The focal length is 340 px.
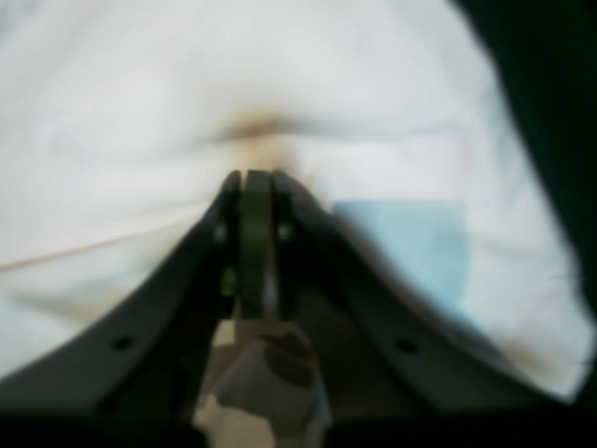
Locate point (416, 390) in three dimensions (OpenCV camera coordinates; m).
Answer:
(0.017, 0.024, 0.051)

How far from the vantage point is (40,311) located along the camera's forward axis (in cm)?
14.8

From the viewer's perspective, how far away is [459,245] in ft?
0.41

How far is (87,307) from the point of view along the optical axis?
0.14 m

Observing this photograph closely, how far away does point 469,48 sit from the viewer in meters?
0.12

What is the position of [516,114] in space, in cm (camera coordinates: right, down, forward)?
(7.1, -3.6, 12.0)

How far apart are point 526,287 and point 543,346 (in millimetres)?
22

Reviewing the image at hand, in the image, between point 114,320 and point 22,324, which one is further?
point 22,324

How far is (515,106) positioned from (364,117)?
48 mm

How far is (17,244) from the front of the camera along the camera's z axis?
143mm

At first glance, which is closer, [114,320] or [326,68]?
[114,320]

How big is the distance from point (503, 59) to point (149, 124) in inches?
5.00

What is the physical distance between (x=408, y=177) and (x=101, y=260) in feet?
0.43

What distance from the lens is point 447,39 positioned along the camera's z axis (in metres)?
0.12

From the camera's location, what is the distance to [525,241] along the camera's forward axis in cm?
12.5

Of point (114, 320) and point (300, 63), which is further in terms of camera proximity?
point (300, 63)

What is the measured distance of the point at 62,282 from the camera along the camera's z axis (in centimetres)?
14.5

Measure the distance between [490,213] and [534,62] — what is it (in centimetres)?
5.0

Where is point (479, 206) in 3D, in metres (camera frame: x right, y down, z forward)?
(0.062, -0.006, 0.125)

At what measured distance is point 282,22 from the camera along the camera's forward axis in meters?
0.12

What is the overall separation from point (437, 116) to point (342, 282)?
79mm
